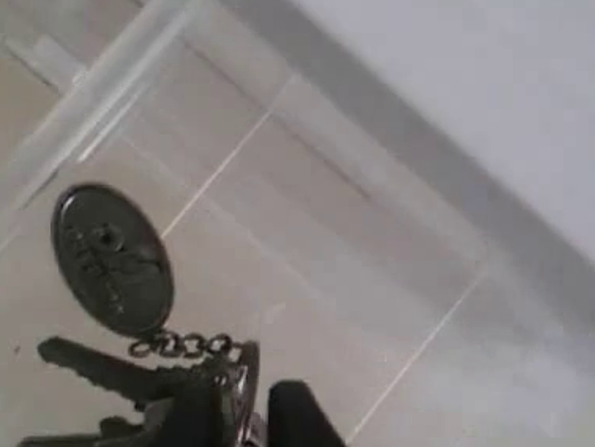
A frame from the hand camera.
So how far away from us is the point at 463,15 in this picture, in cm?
Somewhere near 12 centimetres.
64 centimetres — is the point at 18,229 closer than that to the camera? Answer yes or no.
yes
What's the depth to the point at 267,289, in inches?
Somewhere near 14 inches.
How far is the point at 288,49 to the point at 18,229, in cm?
approx 22 centimetres
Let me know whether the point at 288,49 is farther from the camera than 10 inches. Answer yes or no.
no
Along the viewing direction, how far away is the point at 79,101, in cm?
Roughly 33 centimetres from the viewpoint.
